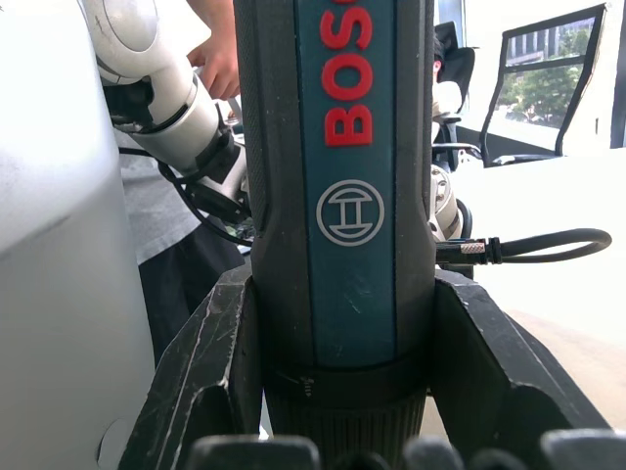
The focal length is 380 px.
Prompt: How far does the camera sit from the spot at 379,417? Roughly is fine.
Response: 76 millimetres

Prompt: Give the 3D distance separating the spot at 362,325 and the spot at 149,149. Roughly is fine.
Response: 262 millimetres

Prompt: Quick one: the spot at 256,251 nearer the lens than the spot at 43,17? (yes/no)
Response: yes

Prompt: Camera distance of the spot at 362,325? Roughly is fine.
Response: 70 millimetres

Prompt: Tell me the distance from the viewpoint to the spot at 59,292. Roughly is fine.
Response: 140 millimetres

